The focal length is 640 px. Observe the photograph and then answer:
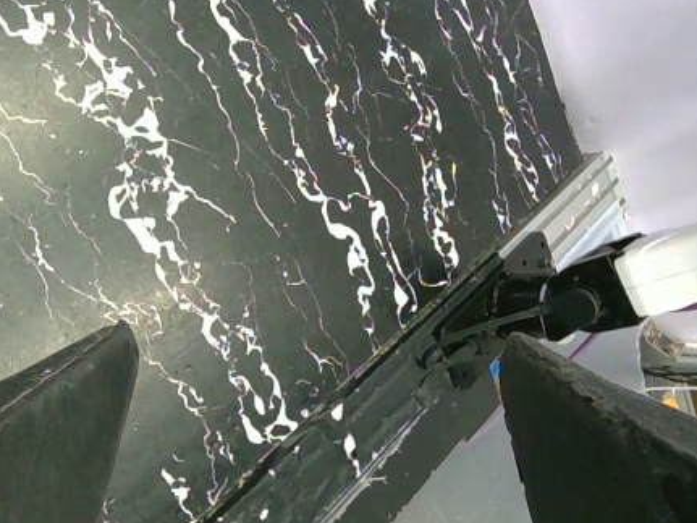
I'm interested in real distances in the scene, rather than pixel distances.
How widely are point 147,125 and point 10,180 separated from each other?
3.65 inches

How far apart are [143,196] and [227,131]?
0.08 meters

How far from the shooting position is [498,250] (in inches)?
25.60

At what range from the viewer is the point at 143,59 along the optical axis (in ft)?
1.32

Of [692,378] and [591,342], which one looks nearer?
[591,342]

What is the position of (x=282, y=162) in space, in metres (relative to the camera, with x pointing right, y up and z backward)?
(-0.050, 0.074, -0.473)

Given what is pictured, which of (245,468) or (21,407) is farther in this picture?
(245,468)

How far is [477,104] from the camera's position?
0.64 meters

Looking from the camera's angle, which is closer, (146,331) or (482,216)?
(146,331)

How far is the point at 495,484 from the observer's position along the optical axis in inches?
24.96

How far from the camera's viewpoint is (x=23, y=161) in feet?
1.15

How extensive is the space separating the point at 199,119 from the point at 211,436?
0.21m

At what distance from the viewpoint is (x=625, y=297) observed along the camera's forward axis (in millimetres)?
517

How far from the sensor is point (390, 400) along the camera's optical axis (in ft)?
1.77

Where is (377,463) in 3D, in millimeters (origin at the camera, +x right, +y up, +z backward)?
(24, -167, -526)

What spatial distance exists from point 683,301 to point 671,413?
1.463 ft

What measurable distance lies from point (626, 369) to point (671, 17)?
1.383 ft

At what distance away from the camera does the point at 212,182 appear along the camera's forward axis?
43.3 centimetres

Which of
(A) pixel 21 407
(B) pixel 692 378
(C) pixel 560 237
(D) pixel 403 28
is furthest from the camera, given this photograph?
(B) pixel 692 378

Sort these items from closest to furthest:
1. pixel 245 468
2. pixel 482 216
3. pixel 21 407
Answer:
pixel 21 407, pixel 245 468, pixel 482 216

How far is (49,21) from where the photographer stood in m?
0.36

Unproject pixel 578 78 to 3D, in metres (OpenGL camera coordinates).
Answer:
(0.269, 0.215, -0.752)

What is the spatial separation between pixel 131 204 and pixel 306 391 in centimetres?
19.0
